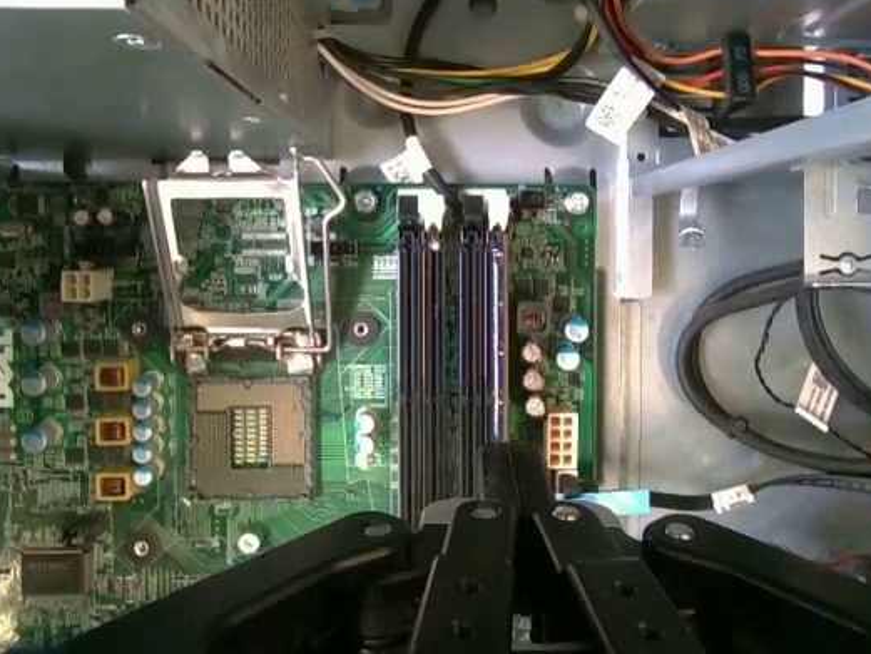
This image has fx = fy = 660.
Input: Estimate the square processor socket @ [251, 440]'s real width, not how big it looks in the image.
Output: 40 mm
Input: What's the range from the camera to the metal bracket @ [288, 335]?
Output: 218 mm
